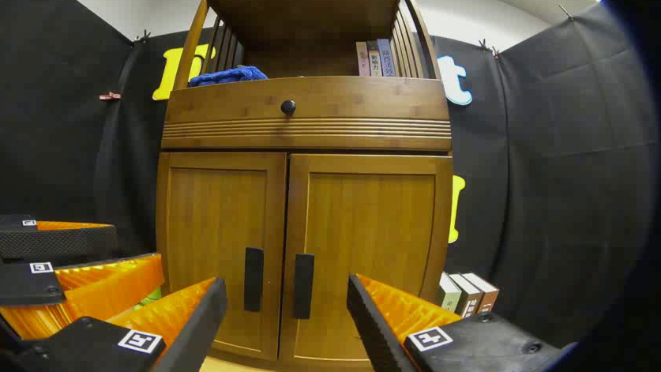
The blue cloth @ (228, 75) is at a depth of forty-eight centimetres.
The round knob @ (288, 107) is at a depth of forty-one centimetres.
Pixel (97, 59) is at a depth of sixty-two centimetres.
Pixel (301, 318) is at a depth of thirty-eight centimetres.
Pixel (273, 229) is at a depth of forty-two centimetres.
